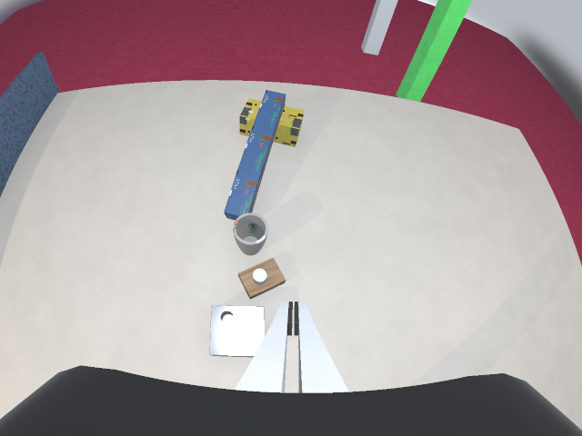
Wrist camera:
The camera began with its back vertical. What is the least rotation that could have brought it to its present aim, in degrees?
60
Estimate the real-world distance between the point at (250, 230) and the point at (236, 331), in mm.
168
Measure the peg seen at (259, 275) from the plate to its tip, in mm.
18
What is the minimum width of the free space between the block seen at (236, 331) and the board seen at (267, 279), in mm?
19
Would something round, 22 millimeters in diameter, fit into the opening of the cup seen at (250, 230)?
yep
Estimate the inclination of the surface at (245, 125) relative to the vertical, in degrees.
0
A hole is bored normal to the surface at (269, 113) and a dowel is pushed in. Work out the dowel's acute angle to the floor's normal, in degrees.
15
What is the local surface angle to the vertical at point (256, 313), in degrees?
90
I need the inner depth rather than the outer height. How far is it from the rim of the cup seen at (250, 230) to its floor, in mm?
58
